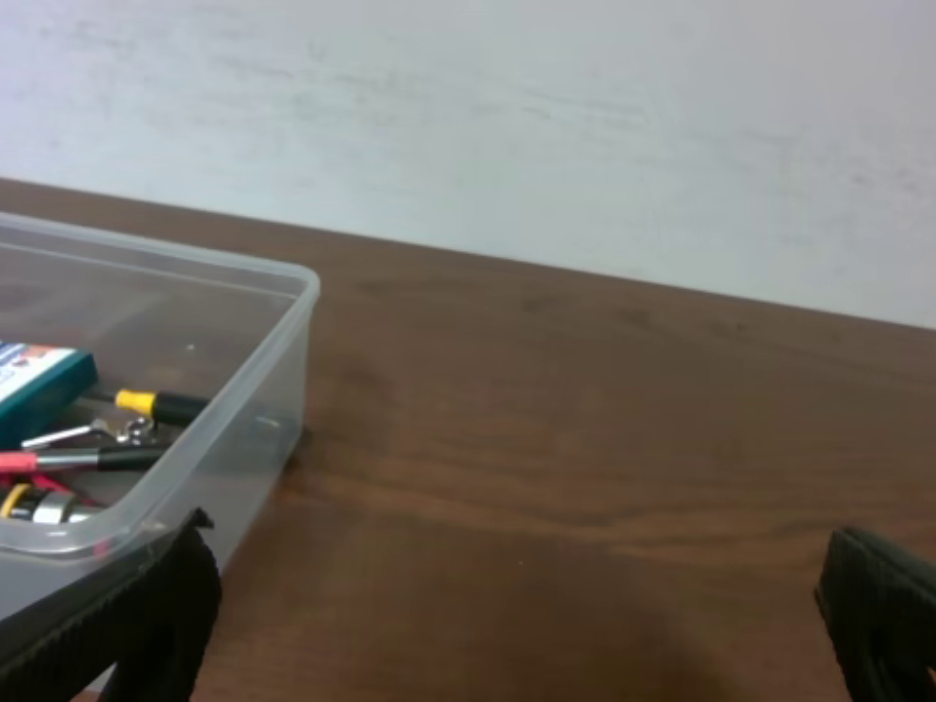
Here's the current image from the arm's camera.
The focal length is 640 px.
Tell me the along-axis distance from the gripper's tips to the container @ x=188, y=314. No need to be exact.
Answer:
Approx. 9 inches.
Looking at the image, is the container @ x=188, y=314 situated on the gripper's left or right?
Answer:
Confirmed: left.
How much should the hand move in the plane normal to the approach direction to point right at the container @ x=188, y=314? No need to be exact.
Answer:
Move the gripper 7 inches left and 2 inches down.
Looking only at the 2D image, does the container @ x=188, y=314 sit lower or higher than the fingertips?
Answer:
The container @ x=188, y=314 is higher in the 2D image.
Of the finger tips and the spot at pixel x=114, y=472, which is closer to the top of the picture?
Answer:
The spot at pixel x=114, y=472 is closer to the top edge than the finger tips.
